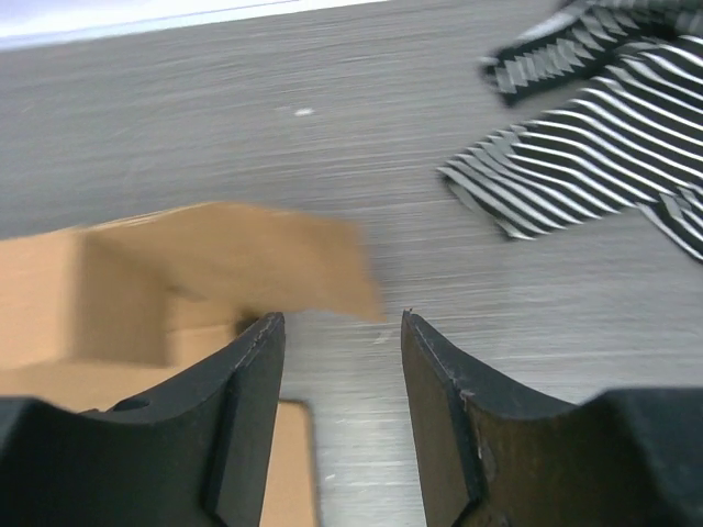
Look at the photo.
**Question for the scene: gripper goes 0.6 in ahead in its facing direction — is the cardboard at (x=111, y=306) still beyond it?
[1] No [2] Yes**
2

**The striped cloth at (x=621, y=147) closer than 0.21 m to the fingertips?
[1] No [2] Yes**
1

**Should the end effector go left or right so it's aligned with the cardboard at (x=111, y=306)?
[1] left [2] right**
1

